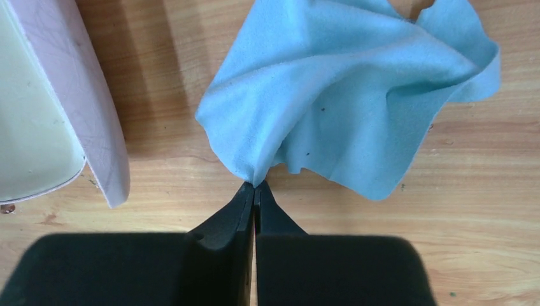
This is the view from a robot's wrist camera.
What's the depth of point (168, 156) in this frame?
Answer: 6.2 in
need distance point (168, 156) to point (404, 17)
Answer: 5.2 in
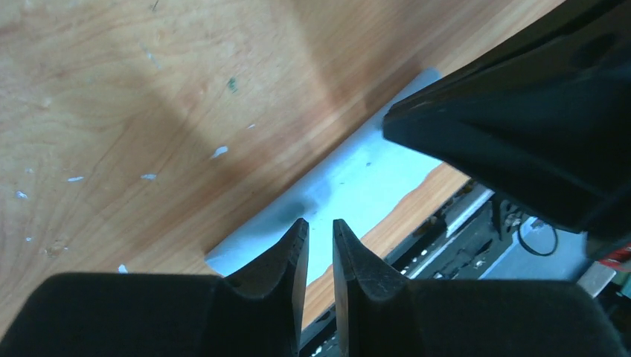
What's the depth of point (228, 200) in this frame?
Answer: 5.3 in
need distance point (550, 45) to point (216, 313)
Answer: 4.0 in
